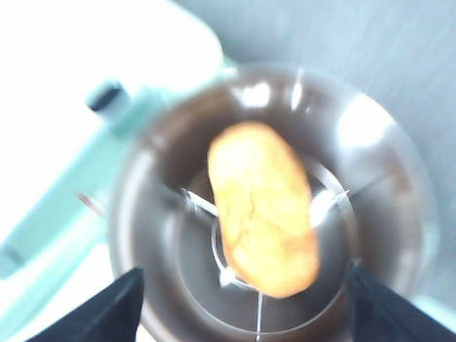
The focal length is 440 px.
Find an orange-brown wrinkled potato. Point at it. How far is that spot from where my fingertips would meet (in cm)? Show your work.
Where the fingertips would meet: at (245, 281), depth ≈ 12.3 cm
Orange-brown wrinkled potato: at (261, 190), depth ≈ 21.8 cm
Ahead = object depth − fingertip depth = 21.8 − 12.3 = 9.5 cm
Right of the fingertips ≈ 0.8 cm
Down from the fingertips ≈ -2.2 cm
Distance = √(ahead² + right² + down²) = √(9.5² + 0.8² + (-2.2)²) = 9.8 cm
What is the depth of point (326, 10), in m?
0.42
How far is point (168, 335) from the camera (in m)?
0.20
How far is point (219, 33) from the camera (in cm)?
41.5
